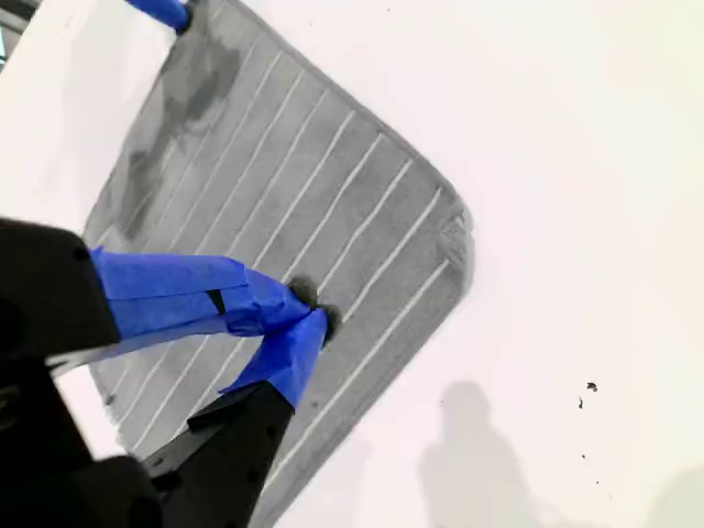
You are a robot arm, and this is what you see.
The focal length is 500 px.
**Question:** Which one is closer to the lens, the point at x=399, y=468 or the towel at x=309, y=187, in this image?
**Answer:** point at x=399, y=468

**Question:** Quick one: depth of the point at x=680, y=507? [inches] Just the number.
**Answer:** 7.0

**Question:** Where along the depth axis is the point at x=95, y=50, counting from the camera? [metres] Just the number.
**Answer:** 0.469

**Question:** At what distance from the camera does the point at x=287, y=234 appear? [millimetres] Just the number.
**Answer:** 300

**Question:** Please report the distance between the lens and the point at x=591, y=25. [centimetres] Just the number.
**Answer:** 21.7

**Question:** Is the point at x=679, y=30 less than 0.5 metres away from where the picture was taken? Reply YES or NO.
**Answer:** YES

